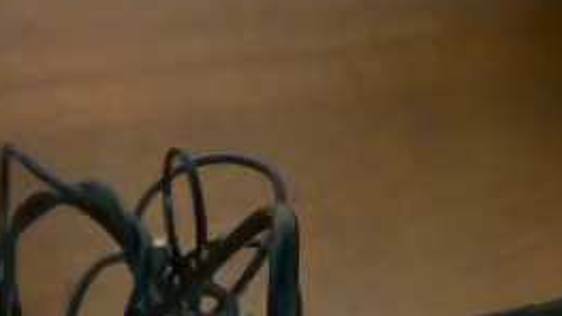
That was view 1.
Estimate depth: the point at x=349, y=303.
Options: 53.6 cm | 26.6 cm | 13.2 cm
53.6 cm
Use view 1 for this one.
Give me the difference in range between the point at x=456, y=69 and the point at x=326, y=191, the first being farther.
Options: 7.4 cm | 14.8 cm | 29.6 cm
14.8 cm
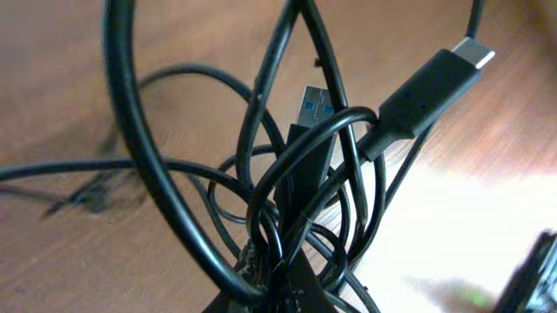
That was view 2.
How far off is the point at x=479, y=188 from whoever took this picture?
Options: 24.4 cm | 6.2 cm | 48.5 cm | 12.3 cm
48.5 cm
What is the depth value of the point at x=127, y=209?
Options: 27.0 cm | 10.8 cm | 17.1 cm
27.0 cm
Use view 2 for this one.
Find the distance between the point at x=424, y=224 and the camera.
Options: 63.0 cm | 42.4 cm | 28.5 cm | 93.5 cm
42.4 cm
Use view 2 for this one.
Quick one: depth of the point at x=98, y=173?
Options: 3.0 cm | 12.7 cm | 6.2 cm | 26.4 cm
26.4 cm
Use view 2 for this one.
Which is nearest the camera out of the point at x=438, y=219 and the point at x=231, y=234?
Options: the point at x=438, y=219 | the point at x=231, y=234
the point at x=231, y=234
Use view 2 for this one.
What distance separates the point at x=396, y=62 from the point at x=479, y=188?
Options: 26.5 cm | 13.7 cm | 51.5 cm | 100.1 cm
26.5 cm
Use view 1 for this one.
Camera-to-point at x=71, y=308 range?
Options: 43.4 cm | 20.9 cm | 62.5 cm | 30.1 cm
43.4 cm
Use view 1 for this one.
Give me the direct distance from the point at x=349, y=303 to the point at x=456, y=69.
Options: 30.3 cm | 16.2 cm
30.3 cm
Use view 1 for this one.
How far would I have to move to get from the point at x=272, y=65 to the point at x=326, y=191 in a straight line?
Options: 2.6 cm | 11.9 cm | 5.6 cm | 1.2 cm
11.9 cm
